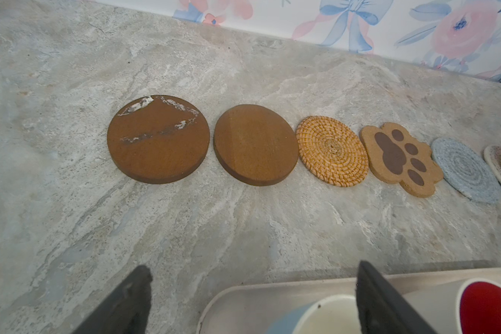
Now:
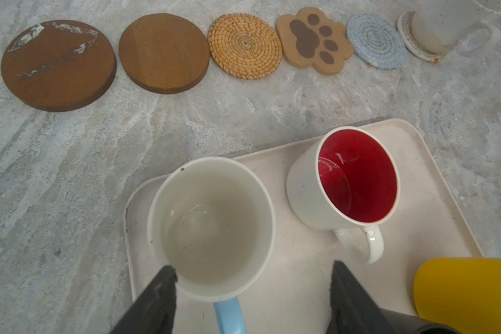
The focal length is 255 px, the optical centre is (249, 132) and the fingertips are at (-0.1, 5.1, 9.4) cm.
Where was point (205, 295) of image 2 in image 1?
out of view
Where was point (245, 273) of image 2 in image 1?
out of view
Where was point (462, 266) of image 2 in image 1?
out of view
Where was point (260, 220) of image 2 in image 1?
out of view
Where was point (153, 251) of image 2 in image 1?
out of view
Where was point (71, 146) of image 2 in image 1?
[150, 224]
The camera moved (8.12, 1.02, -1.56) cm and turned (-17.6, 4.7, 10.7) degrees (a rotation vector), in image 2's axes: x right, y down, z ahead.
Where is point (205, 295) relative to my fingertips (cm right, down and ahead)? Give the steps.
In image 1: out of view, so can't triangulate
Depth by eye ~ 15.3 cm
Right of the camera ~ -2.6 cm
Down from the camera ~ 9.1 cm
From the fingertips = (right, down, depth) - fingertips = (-2.6, 9.1, 15.3) - (-0.1, 5.1, 9.4) = (-2.5, 4.0, 5.9) cm
Between the fingers? no
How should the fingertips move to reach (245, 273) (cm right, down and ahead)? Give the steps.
In image 1: out of view, so can't triangulate
Depth by eye ~ 17.0 cm
Right of the camera ~ -0.2 cm
Down from the camera ~ 8.8 cm
From the fingertips = (right, down, depth) - fingertips = (-0.2, 8.8, 17.0) - (-0.1, 5.1, 9.4) = (-0.1, 3.7, 7.6) cm
Between the fingers? no
